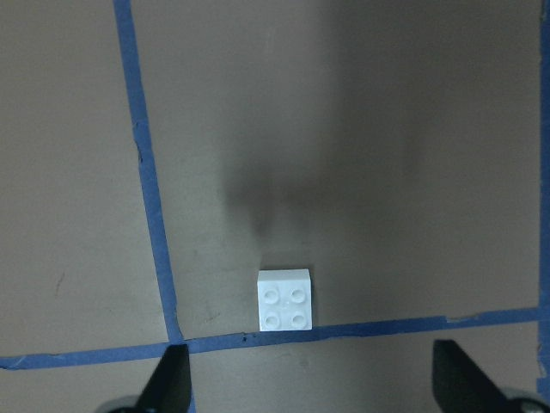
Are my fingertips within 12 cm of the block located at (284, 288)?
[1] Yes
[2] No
[1]
